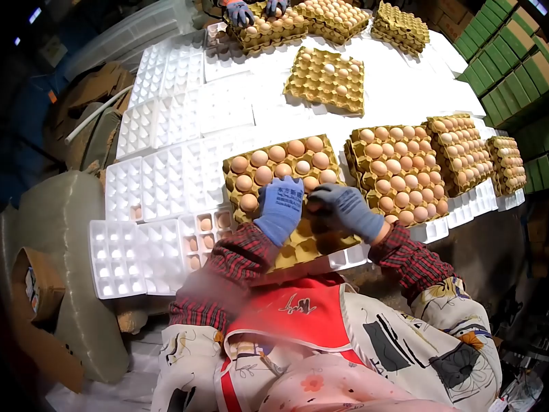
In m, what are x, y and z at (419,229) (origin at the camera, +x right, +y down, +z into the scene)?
(0.521, 0.087, 0.625)

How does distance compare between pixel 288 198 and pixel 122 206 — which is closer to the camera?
pixel 288 198

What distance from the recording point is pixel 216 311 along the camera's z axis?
30.7cm

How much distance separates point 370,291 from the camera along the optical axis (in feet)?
4.48

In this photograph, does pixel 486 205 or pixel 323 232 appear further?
pixel 486 205

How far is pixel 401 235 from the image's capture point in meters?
0.33

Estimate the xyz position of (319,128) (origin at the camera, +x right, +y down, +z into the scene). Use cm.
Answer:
(14.9, -26.1, 66.1)

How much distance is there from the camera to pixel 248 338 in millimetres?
238

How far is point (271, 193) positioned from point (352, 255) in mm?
409

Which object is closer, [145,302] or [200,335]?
[200,335]

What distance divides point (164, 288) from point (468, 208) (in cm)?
118.5

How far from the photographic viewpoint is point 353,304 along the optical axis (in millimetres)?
275

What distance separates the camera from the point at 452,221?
0.58 meters

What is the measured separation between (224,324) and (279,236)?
17.9 cm

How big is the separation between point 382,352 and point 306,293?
202 mm

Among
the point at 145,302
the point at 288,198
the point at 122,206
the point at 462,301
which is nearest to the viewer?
the point at 462,301

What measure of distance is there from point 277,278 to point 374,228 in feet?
1.08

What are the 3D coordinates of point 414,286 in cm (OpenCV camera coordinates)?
(26.6, 15.8, 31.8)

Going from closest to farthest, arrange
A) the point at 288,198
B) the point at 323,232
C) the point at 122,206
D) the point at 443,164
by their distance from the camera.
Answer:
the point at 288,198, the point at 323,232, the point at 443,164, the point at 122,206

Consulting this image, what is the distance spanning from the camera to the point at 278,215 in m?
0.37

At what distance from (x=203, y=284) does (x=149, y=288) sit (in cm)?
43.3

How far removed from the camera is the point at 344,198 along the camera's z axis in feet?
1.26

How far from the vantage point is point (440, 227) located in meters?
0.58
